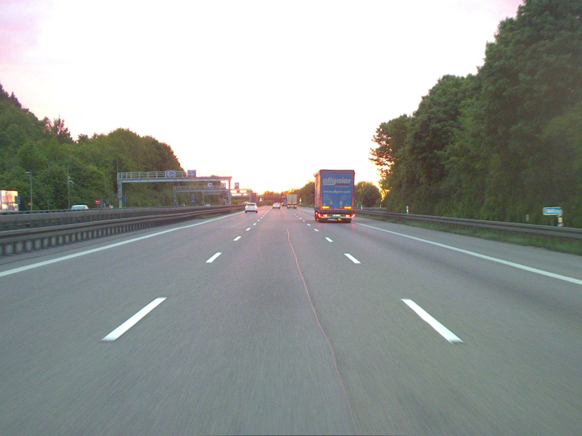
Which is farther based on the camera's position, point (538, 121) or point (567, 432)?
point (538, 121)

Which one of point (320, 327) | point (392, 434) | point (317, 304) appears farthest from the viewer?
point (317, 304)

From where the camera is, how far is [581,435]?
27.6 ft

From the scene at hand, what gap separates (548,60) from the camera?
61.6 m

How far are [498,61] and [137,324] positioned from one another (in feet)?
166

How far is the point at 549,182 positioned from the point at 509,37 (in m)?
12.5

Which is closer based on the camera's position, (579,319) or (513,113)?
(579,319)

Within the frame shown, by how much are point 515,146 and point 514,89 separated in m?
4.64

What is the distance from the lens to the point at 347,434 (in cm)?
840

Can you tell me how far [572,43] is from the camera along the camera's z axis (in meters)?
60.4

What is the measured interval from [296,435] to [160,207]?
6144cm

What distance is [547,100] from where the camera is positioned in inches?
2398

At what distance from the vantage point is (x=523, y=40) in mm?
62992

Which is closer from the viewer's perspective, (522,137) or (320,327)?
(320,327)

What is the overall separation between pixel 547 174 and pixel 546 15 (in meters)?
7.96

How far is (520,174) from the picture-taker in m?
72.2

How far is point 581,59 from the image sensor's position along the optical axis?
6010 cm

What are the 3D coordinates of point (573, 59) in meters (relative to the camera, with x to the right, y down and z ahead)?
(13.62, -7.60, 60.00)

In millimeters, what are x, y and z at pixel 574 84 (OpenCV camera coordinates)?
(13689, -6426, 60012)

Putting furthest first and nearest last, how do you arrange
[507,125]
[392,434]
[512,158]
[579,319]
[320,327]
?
1. [512,158]
2. [507,125]
3. [579,319]
4. [320,327]
5. [392,434]

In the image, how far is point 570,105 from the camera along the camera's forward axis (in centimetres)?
6613

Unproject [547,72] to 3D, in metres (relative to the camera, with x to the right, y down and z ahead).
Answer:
(12.70, -7.15, 61.48)

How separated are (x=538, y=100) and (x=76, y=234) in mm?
28081
